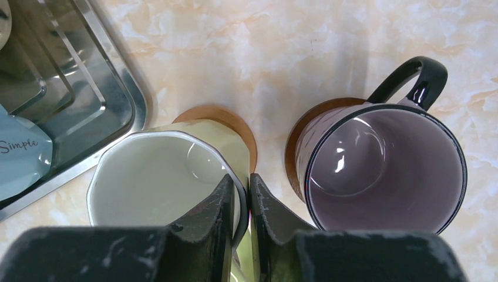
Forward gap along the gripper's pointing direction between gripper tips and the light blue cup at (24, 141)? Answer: About 6.0 centimetres
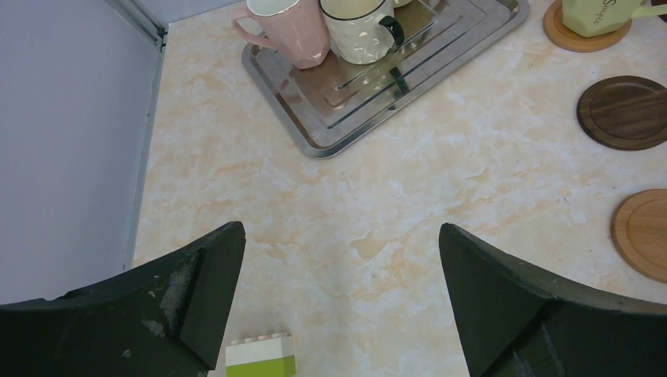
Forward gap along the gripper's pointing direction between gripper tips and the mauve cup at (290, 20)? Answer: About 33.2 centimetres
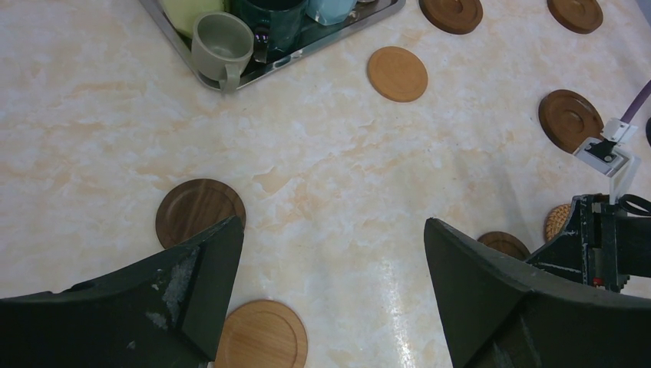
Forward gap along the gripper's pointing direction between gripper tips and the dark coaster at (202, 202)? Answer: About 13.0 centimetres
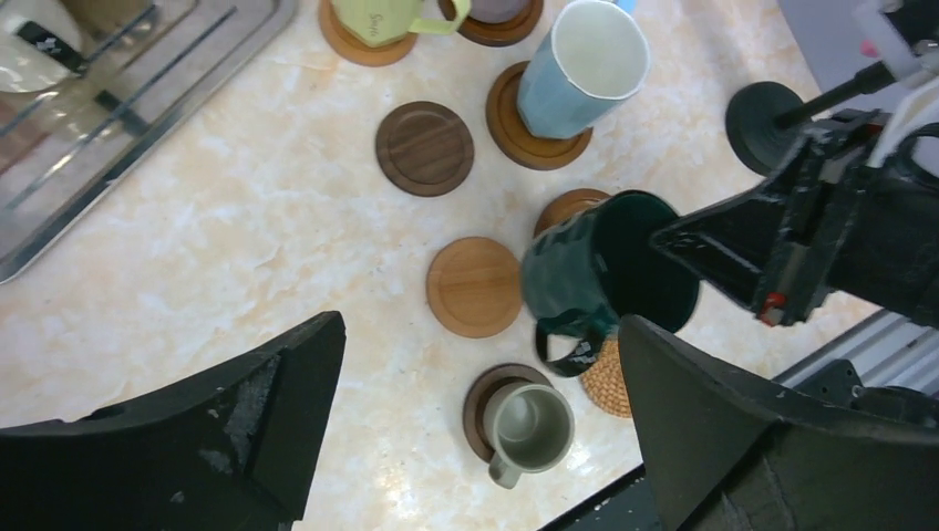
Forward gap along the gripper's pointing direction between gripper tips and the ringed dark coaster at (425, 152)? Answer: About 27.7 centimetres
